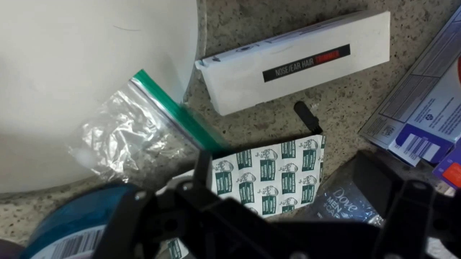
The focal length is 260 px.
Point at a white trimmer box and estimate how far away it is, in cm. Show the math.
Position in the image: (295, 64)
Edges: (207, 88), (389, 31)
Apparent size = √((389 - 207)² + (88 - 31)²) = 191 px
True size ≈ 15.7 cm
Depth = focal length × true size / apparent size = 260 × 15.7 / 191 = 21.4 cm
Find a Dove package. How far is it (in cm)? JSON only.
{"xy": [339, 203], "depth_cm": 29.4}
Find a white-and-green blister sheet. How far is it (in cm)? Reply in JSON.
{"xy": [268, 180], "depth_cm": 28.4}
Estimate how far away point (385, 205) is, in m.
0.128
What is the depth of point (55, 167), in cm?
23.5
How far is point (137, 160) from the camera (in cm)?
25.0
